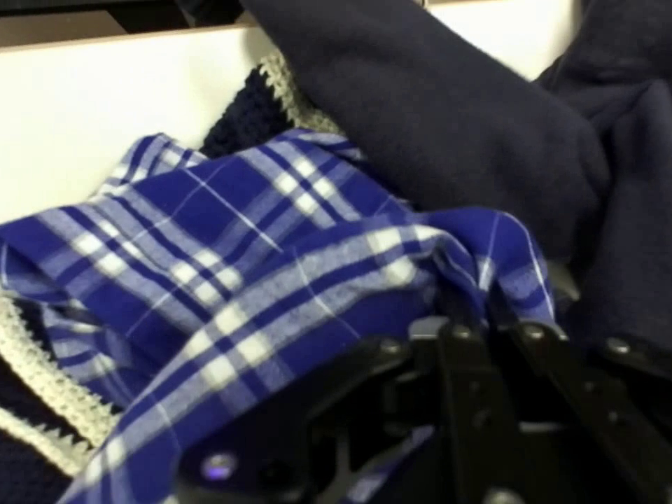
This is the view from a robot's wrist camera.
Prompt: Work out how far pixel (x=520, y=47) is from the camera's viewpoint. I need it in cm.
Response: Estimated at 33.7 centimeters.

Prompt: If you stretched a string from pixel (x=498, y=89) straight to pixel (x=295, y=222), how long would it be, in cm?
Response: About 13.3 centimeters.

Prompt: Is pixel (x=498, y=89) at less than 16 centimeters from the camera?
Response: no

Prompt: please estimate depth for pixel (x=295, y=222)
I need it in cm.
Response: Roughly 26.3 centimeters.

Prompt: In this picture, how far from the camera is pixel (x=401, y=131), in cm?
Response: 26.9 centimeters, roughly.

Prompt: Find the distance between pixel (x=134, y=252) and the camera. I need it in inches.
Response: Maybe 9.8 inches.

